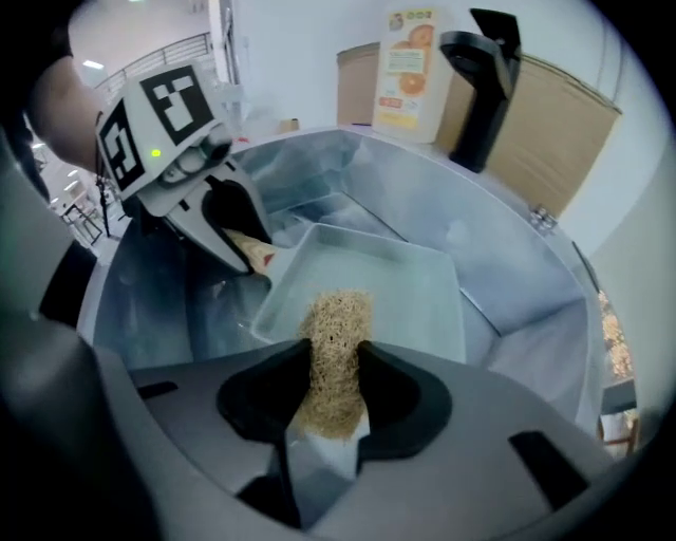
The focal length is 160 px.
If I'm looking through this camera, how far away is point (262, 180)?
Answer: Somewhere near 23.2cm.
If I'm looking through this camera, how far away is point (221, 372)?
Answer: Somewhere near 4.7cm.
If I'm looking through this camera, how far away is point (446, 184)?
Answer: Somewhere near 15.2cm.
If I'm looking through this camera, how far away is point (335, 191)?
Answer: Somewhere near 33.7cm.
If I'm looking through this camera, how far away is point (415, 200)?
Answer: Somewhere near 20.0cm.
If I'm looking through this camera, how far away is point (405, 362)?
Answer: Somewhere near 6.3cm.
